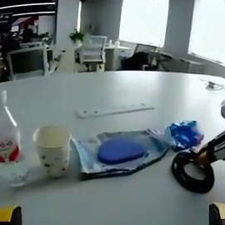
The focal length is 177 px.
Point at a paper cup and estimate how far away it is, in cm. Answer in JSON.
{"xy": [52, 149], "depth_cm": 27.3}
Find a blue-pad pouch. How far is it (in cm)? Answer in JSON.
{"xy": [118, 152], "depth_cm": 38.2}
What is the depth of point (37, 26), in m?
5.07
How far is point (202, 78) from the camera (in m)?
1.35
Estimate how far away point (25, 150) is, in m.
0.38
